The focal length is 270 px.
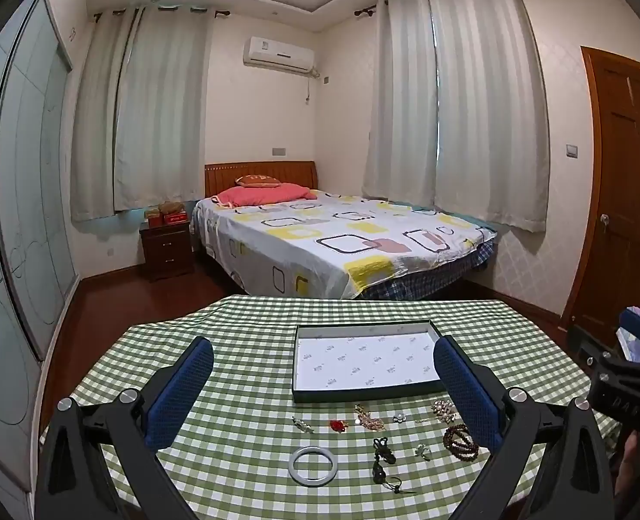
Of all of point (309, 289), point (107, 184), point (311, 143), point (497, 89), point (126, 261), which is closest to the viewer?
point (309, 289)

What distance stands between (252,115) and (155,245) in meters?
1.697

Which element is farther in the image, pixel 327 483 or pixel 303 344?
pixel 303 344

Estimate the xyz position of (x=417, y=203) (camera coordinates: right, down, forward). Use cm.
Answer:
(80.3, -47.0, 207.5)

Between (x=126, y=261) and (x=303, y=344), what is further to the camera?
(x=126, y=261)

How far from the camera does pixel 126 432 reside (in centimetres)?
4.7

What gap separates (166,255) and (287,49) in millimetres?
2577

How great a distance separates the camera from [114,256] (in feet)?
6.563

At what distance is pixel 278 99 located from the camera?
104.82 inches

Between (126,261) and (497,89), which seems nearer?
(497,89)

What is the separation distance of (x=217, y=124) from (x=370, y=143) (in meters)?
1.561

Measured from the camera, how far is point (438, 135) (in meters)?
1.829

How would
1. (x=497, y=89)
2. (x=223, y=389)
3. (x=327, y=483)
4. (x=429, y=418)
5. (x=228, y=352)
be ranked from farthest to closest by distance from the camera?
(x=497, y=89) → (x=228, y=352) → (x=223, y=389) → (x=429, y=418) → (x=327, y=483)

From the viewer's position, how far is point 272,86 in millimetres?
2557

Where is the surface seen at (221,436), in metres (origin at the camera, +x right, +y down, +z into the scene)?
(-0.159, 0.281, 0.337)

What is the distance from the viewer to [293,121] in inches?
113.13

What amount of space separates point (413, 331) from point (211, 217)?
1.796 m

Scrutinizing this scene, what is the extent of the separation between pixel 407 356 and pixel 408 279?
550 mm

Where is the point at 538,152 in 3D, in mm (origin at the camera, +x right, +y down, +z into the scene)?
(1407, -703, 1185)

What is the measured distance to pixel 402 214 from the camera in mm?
1844

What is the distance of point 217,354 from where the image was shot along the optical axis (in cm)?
53.7

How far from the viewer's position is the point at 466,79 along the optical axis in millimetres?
1438

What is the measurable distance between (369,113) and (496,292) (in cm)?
204.1
